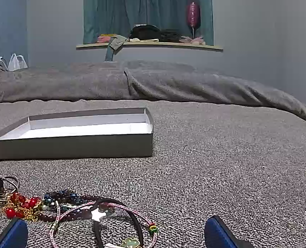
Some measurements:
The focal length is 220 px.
pixel (232, 52) or the grey bed cover at (259, 196) in front ... the grey bed cover at (259, 196)
distance camera to pixel (182, 82) ... 837mm
pixel (213, 232) camera distance ... 98mm
pixel (69, 230) camera distance ... 157mm
